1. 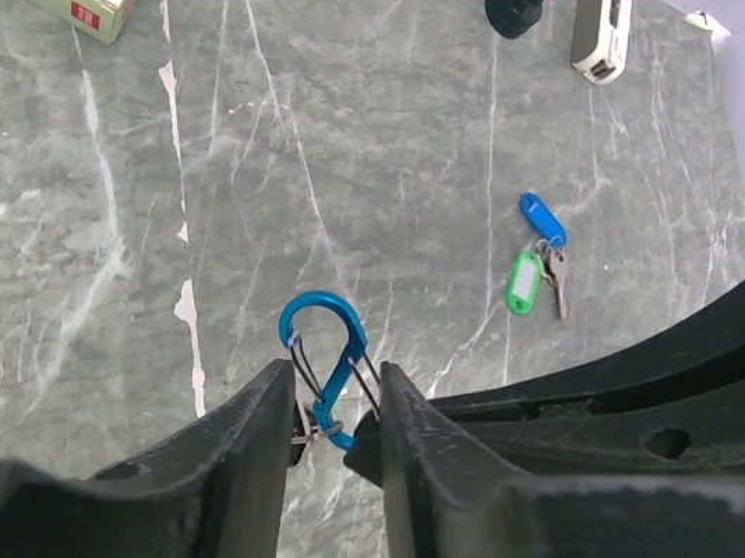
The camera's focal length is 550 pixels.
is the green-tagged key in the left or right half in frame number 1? right
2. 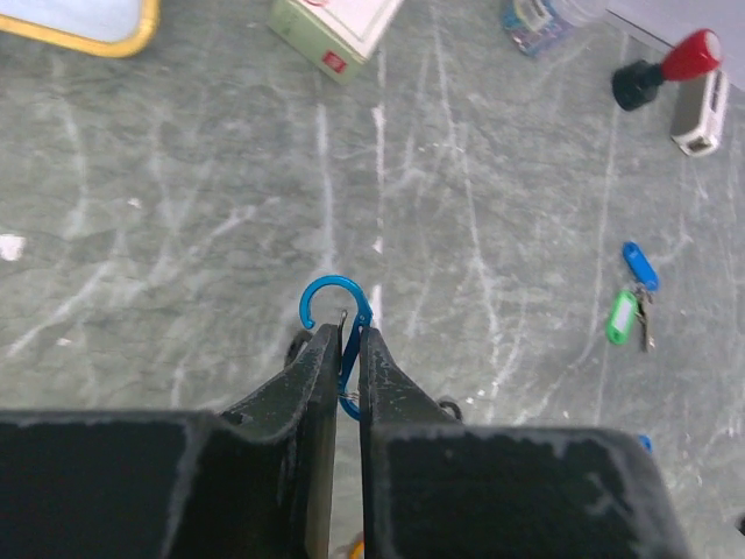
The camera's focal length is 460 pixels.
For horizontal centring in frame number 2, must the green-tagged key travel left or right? left
